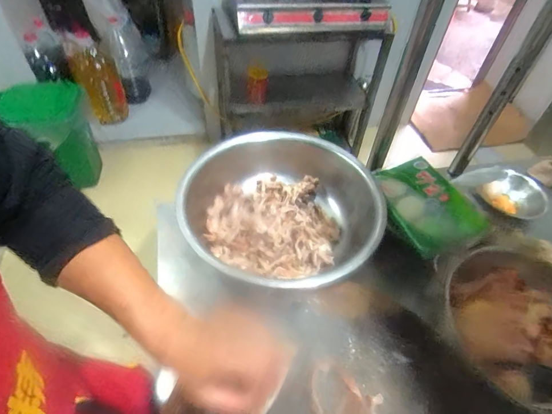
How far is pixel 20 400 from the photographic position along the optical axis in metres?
0.257

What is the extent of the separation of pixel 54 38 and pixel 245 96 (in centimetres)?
135.6

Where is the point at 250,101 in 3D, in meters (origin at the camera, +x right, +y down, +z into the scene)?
(-0.123, -0.510, 1.626)

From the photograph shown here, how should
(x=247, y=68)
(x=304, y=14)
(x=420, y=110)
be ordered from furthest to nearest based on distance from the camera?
(x=420, y=110) > (x=247, y=68) > (x=304, y=14)

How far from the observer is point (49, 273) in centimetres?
38.4

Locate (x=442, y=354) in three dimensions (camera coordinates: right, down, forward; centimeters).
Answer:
(23.4, 20.8, 46.9)

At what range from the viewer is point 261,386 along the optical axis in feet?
1.150

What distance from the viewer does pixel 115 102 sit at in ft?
6.758

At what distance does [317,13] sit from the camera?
131.5 centimetres

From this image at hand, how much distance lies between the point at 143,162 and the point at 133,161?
67 millimetres

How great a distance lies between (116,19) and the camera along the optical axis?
6.610 feet

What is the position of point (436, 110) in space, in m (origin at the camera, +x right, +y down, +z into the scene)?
(1.005, -0.600, 2.084)

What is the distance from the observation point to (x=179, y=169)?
76.53 inches

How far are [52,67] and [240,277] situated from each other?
5.977ft

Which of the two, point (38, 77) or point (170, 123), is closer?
point (38, 77)

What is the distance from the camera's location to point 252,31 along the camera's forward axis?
130.6 centimetres

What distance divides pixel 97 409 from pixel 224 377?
195mm

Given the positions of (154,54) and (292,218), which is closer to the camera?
(292,218)

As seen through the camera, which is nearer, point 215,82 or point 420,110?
point 215,82

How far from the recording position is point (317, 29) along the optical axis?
1.330 meters

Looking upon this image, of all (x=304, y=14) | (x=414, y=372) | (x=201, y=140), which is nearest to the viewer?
(x=414, y=372)

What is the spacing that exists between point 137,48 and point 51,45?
518 mm

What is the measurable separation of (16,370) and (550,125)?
6.311ft
